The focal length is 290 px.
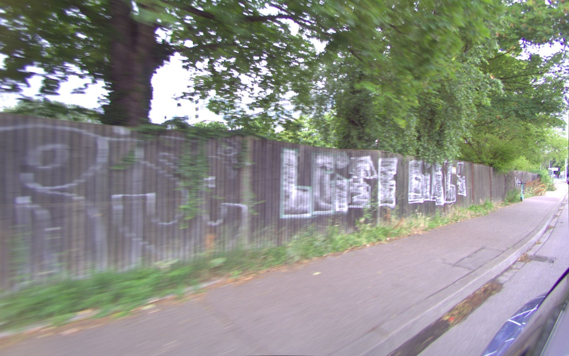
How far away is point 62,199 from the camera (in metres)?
3.36

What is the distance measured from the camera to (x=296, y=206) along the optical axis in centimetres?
566

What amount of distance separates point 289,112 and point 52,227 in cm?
422

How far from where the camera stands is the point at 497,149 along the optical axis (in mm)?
16387

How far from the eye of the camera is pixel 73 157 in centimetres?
346

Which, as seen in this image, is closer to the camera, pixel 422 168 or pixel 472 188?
pixel 422 168

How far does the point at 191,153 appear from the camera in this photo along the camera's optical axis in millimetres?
4286

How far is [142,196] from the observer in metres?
3.90

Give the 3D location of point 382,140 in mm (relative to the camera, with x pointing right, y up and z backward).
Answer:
(2682, 877, -7781)

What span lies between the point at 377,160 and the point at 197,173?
16.0ft

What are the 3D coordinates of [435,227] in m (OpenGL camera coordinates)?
(4.10, -1.36, -7.80)

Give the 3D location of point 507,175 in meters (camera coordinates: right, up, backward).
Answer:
(14.21, -0.04, -18.46)

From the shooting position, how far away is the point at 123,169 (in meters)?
3.76

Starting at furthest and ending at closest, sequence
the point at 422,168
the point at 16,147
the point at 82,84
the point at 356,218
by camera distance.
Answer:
the point at 422,168 → the point at 356,218 → the point at 82,84 → the point at 16,147

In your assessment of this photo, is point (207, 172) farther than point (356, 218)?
No

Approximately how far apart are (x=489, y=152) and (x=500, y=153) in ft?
2.61

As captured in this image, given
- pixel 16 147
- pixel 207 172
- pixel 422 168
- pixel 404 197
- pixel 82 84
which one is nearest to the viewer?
pixel 16 147

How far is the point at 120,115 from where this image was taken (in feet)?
15.1

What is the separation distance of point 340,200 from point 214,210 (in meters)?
3.05

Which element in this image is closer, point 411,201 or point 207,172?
point 207,172

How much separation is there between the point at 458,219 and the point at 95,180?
1001 centimetres

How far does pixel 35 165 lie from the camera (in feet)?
10.5

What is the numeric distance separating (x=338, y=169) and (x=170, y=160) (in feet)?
11.9
